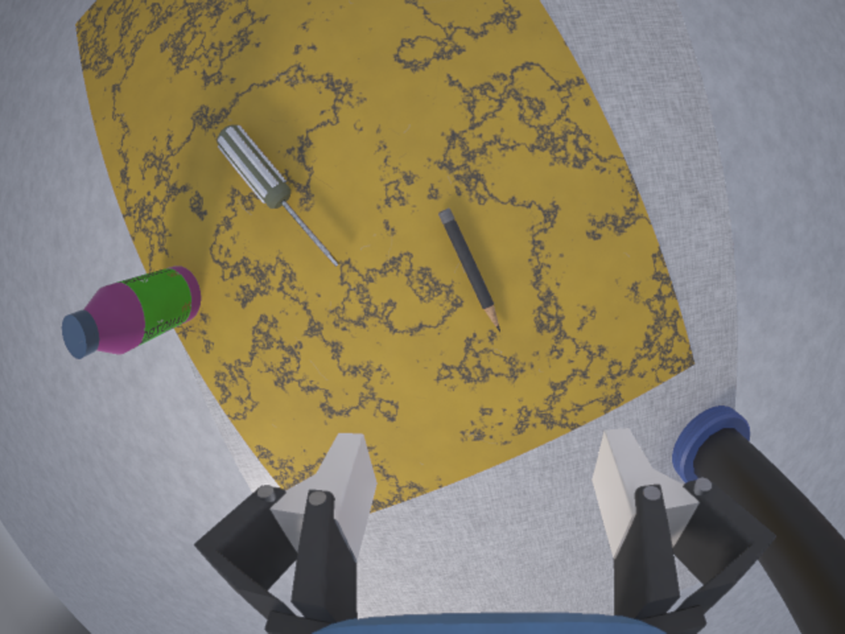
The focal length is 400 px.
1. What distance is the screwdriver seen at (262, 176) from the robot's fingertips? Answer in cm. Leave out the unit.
25.2
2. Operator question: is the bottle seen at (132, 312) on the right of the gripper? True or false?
False.
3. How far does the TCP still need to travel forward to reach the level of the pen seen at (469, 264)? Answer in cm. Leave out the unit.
18.8
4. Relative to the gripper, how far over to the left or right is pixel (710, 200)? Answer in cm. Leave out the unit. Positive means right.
+19.8
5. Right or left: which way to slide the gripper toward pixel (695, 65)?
right
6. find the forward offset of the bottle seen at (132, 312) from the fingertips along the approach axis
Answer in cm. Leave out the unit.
9.6
